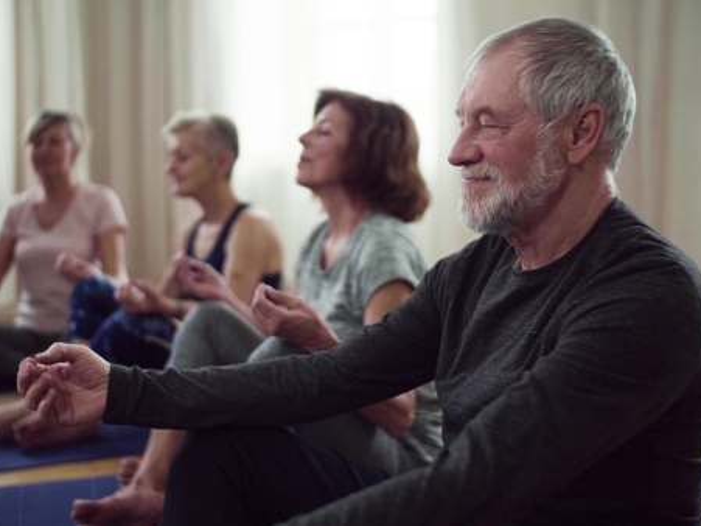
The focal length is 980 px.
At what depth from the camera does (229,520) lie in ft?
4.10

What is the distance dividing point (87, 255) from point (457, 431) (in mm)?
2262

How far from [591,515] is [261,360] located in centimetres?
61

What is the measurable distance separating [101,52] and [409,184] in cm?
316

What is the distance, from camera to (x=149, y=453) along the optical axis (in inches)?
75.6

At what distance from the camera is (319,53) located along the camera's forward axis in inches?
191

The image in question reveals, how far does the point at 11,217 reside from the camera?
3323mm

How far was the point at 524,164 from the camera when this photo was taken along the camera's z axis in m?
1.16

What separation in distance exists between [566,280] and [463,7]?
143 inches

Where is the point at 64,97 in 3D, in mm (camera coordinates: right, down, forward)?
(-1399, -810, 4746)

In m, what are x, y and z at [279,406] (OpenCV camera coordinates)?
(-0.10, 0.19, 1.32)

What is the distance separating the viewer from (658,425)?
1044 mm

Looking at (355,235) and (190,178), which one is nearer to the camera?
(355,235)

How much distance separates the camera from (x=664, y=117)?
4.32 metres

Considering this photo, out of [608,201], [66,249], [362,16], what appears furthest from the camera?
[362,16]

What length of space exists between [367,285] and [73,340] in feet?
4.63

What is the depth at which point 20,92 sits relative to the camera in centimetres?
459

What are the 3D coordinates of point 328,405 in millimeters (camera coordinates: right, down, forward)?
(-30, 195, 1336)

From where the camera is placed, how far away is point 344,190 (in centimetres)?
215

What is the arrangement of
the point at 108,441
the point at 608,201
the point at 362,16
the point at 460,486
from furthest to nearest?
the point at 362,16 > the point at 108,441 > the point at 608,201 > the point at 460,486

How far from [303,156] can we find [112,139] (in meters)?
2.92

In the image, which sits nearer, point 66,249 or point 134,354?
point 134,354

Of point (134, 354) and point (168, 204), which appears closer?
point (134, 354)
